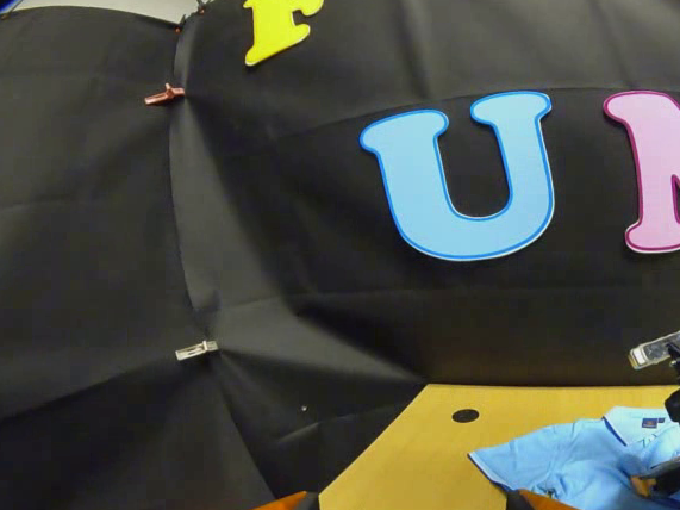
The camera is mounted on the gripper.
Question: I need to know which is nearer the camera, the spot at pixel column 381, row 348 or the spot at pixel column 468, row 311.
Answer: Measured from the camera, the closer of the spot at pixel column 381, row 348 and the spot at pixel column 468, row 311 is the spot at pixel column 468, row 311.

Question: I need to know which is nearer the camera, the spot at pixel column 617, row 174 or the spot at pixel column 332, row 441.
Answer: Measured from the camera, the closer of the spot at pixel column 617, row 174 and the spot at pixel column 332, row 441 is the spot at pixel column 617, row 174.

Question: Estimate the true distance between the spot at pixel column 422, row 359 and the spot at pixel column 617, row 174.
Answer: From the spot at pixel column 422, row 359 to the spot at pixel column 617, row 174 it is 56.2 centimeters.

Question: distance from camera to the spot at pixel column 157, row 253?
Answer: Looking through the camera, the spot at pixel column 157, row 253 is about 74.2 centimeters away.

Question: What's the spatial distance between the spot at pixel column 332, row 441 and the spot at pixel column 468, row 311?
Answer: The distance from the spot at pixel column 332, row 441 to the spot at pixel column 468, row 311 is 43.9 centimeters.

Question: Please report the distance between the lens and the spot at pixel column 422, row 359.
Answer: From the viewpoint of this photo, the spot at pixel column 422, row 359 is 75.6 centimeters away.

